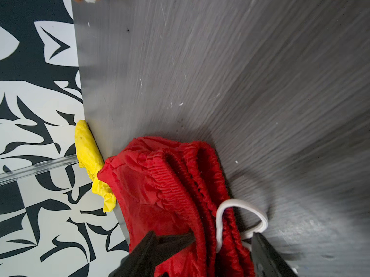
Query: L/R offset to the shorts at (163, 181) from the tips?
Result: About 38 millimeters to the left, I think.
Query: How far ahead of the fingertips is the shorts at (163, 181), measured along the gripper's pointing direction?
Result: 64 millimeters more.
